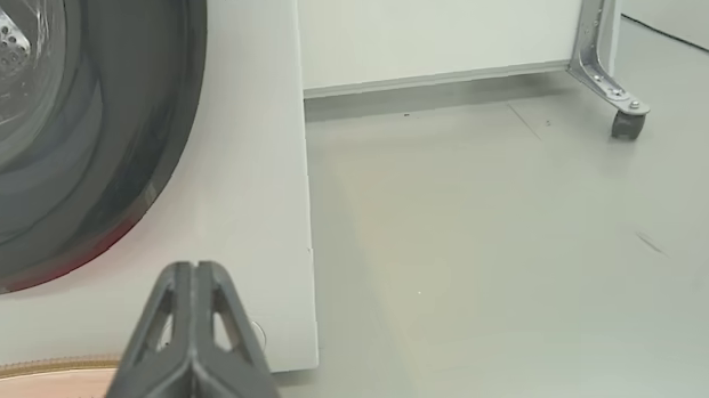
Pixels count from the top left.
### From where this photo was taken, how far away is the point at (658, 246) (centimetres)?
84.2 cm

### Now find how far the point at (405, 300) is from the point at (508, 340). Report lengths in centimetres.
13.0 cm

### What depth does the camera see the point at (508, 340) at (centimetres)?
70.3 cm

### Along the viewing direction, how far away is the point at (577, 214) (centimetres)?
91.2 cm

### Tell me the distance from the viewpoint to the point at (7, 346). Report lengths in centimetres.
51.5 cm

### How far away from the viewer does the point at (405, 300) sit (centimetres)?
76.3 cm

